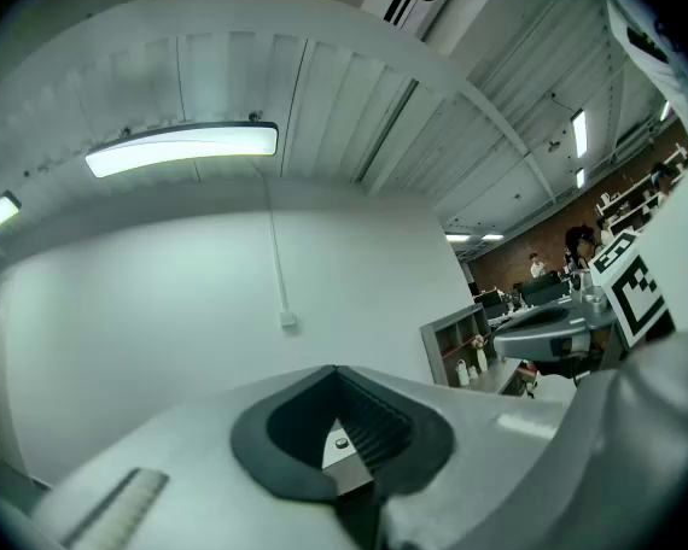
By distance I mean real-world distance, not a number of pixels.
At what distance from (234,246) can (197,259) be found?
26.2 centimetres

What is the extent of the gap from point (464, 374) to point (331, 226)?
5.443 ft

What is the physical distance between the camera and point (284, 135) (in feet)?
3.651

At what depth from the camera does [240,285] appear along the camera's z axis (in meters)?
1.028

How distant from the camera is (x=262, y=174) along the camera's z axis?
1367mm

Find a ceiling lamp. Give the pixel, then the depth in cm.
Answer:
[180, 148], 63.0 cm

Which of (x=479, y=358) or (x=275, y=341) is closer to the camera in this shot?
(x=275, y=341)

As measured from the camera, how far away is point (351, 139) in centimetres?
130.1

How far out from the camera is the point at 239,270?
1055mm

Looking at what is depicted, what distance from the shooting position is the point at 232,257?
106.6 centimetres

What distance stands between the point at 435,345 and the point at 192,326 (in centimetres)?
163.8

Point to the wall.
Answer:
(162,326)

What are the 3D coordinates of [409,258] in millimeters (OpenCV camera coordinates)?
(615, -152, 1660)

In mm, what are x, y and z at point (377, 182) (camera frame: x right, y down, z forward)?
(318, -866, 1602)

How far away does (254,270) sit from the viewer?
1.092m

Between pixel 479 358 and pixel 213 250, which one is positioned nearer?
pixel 213 250

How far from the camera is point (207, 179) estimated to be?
118.4 centimetres

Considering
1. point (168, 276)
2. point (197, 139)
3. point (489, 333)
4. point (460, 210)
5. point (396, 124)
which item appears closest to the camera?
point (197, 139)

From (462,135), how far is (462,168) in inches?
22.53
